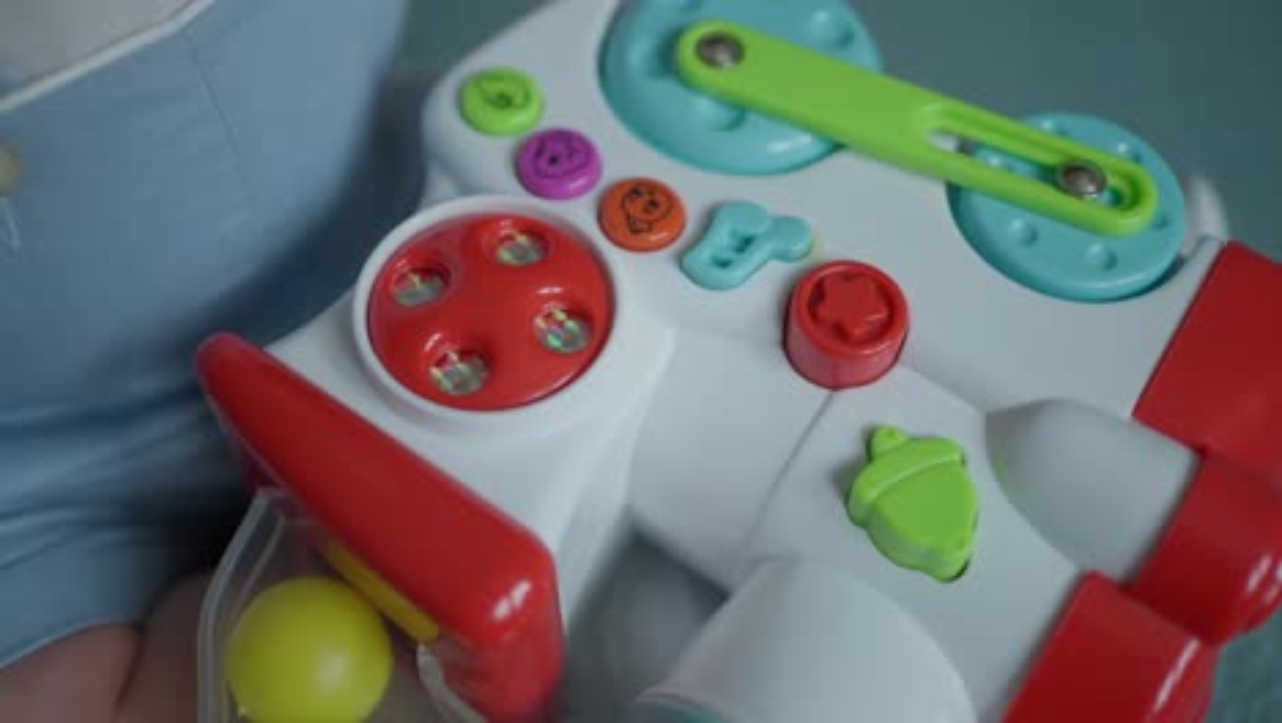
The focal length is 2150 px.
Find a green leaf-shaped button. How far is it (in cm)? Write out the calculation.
Position in the image: (916, 502)
Opposite edges: (877, 428), (954, 576)
Size in pixels = sqrt((954 - 877)**2 + (576 - 428)**2) = 167 px
Physical size ~ 4.3 cm
Distance = focal length * physical size / size in pixels = 2150 * 4.3 / 167 = 55.4 cm
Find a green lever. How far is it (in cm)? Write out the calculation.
Position in the image: (913, 127)
Opposite edges: (677, 45), (1154, 209)
Size in pixels = sqrt((1154 - 677)**2 + (209 - 45)**2) = 504 px
Physical size ~ 14.9 cm
Distance = focal length * physical size / size in pixels = 2150 * 14.9 / 504 = 63.6 cm
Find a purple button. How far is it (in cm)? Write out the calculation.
Position in the image: (557, 165)
Opposite edges: (519, 162), (598, 165)
Size in pixels = sqrt((598 - 519)**2 + (165 - 162)**2) = 79 px
Physical size ~ 2.3 cm
Distance = focal length * physical size / size in pixels = 2150 * 2.3 / 79 = 62.6 cm
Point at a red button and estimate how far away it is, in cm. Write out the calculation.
Position in the image: (491, 313)
Opposite edges: (371, 327), (612, 297)
Size in pixels = sqrt((612 - 371)**2 + (327 - 297)**2) = 243 px
Physical size ~ 6.7 cm
Distance = focal length * physical size / size in pixels = 2150 * 6.7 / 243 = 59.3 cm
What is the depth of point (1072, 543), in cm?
55.9
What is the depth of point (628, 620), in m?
0.627
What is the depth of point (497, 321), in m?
0.585
